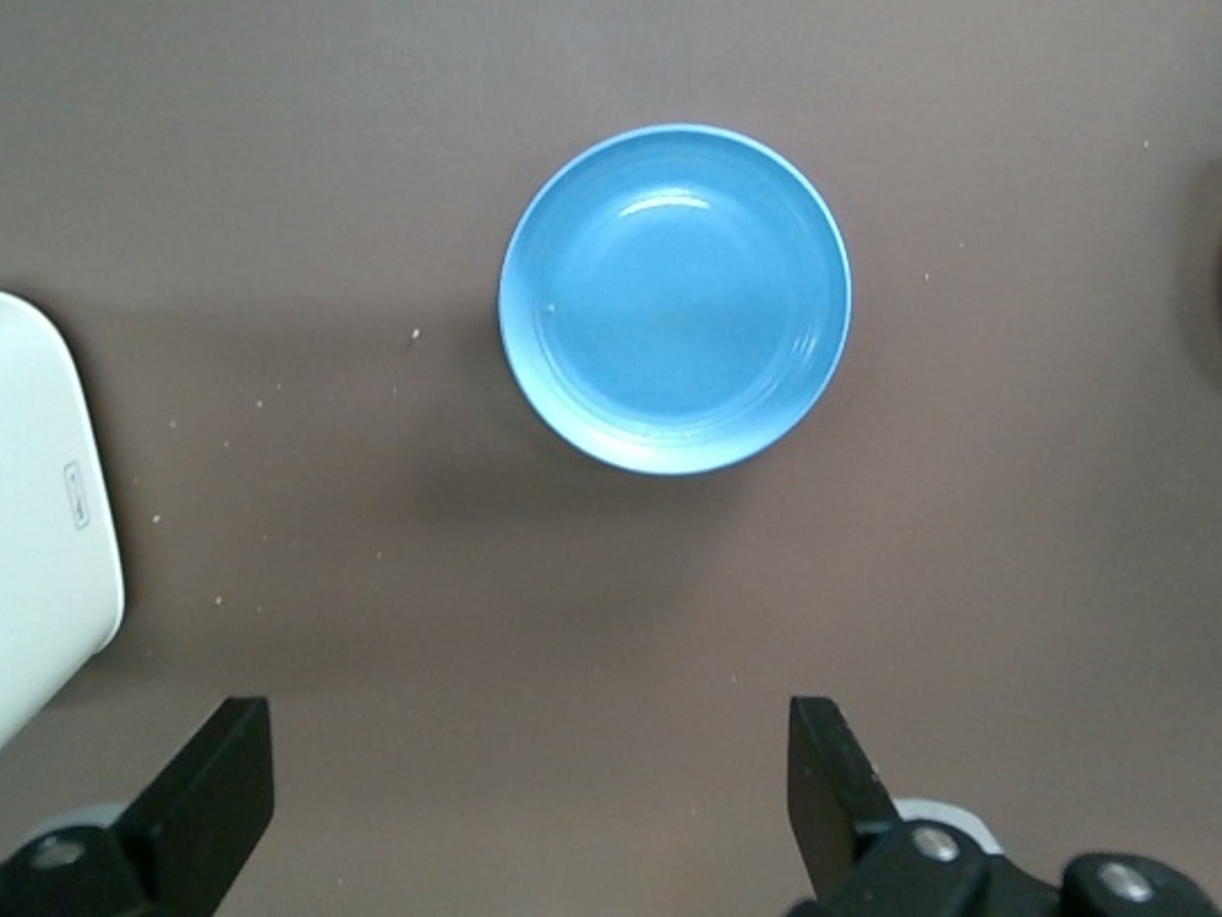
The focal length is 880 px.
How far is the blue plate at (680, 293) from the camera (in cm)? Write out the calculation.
Actual size ≈ 19.8 cm
Edges: (507, 355), (842, 243)
Apparent size = √((842 - 507)² + (355 - 243)²) = 353 px
Distance from the camera = focal length × actual size / apparent size = 880 × 19.8 / 353 = 49.4 cm
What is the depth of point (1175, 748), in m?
0.61
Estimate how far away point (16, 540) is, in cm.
43.0
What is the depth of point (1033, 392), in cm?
54.3
